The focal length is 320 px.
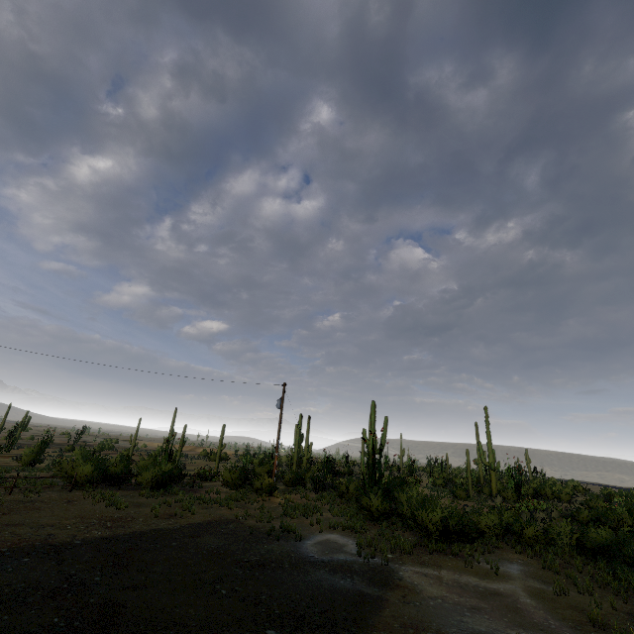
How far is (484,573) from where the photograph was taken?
11531mm

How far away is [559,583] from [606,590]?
1915mm

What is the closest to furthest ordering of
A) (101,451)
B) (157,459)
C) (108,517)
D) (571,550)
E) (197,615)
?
(197,615) → (108,517) → (571,550) → (157,459) → (101,451)

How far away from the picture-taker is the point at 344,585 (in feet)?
29.5

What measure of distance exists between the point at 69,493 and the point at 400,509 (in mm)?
17639

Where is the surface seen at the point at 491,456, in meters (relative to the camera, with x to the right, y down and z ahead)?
(19.36, 15.41, 35.09)

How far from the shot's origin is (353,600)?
8.10 meters

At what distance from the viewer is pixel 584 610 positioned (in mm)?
9023

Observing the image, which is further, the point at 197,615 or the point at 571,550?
the point at 571,550

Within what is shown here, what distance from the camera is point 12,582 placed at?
695 cm

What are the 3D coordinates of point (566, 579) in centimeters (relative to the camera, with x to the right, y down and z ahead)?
(920, 967, 1170)

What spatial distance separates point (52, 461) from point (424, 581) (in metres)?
46.5

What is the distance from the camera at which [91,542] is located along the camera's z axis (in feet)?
33.4

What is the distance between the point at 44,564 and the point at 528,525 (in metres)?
20.1

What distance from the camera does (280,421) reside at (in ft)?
79.6

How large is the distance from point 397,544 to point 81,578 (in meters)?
11.2

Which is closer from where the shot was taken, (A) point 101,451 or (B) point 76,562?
(B) point 76,562

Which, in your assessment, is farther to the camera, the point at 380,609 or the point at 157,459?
the point at 157,459

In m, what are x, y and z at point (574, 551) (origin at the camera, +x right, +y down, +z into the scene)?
(12.23, 11.15, 15.09)

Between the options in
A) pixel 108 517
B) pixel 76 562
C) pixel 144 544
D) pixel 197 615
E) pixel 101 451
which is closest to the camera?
pixel 197 615

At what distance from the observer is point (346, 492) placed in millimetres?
23594

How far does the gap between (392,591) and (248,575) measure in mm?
4119

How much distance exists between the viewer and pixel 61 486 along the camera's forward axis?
1714 centimetres
